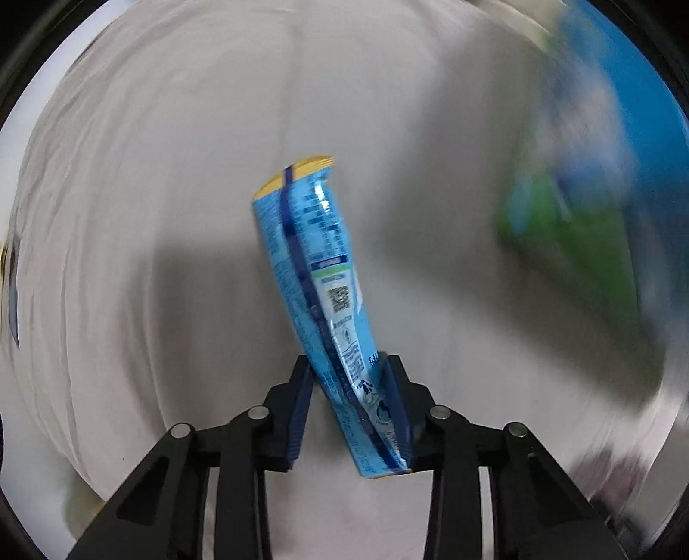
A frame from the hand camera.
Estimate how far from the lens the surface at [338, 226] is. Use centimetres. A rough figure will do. 10 cm
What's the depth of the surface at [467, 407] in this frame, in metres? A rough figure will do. 0.11 m
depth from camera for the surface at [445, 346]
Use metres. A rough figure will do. 0.11 m
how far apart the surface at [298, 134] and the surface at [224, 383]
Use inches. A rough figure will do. 5 in
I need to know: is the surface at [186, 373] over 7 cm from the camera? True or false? True
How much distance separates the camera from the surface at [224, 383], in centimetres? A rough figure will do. 12 cm
